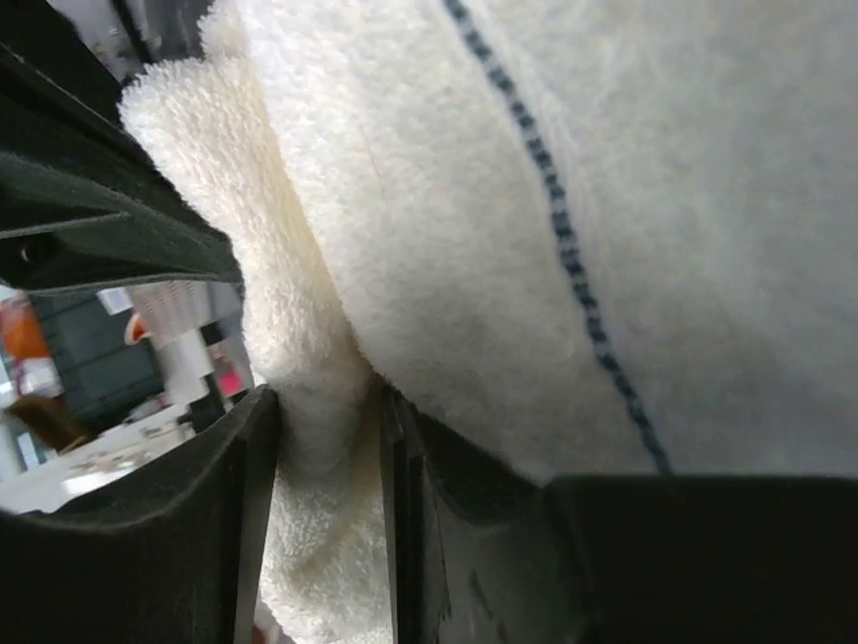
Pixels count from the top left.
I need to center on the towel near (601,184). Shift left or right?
Right, I think.

